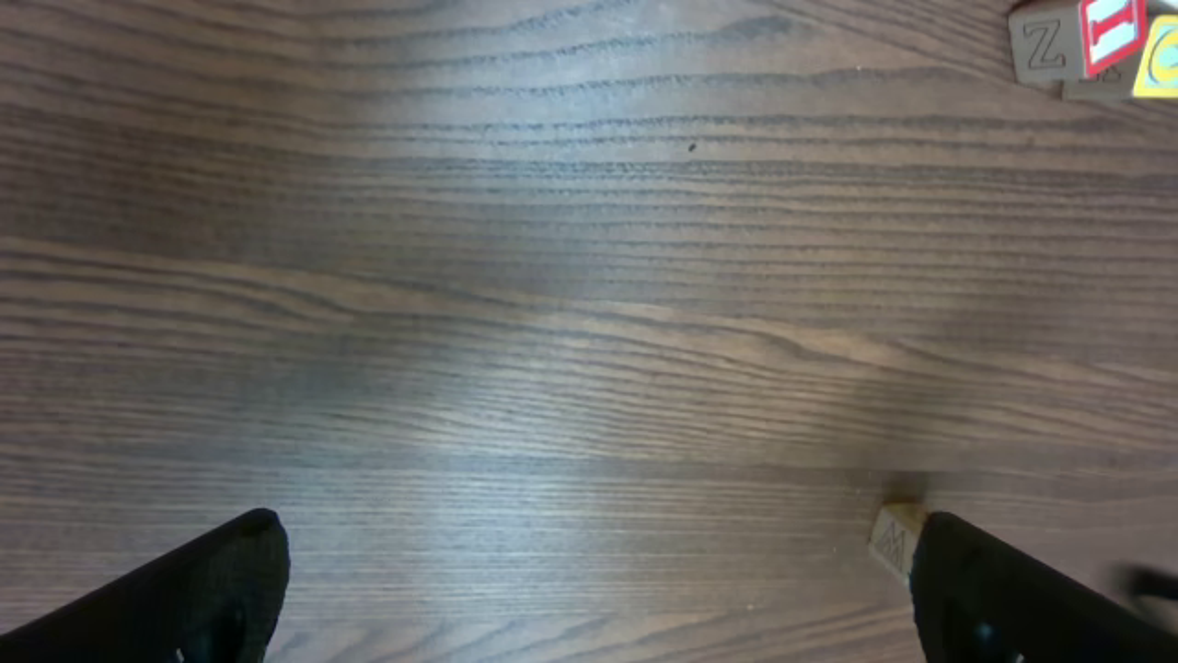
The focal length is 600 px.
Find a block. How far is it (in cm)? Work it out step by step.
Position in the image: (902, 516)
Opposite edges: (887, 565), (905, 503)
Span in pixels = √((905 − 887)² + (565 − 503)²) = 65 px
True span ≈ 3.5 cm
Depth = focal length × true span ÷ span in pixels = 600 × 3.5 ÷ 65 = 32.3 cm
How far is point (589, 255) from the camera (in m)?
0.24
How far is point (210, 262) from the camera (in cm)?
20.2
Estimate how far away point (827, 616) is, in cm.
34.7
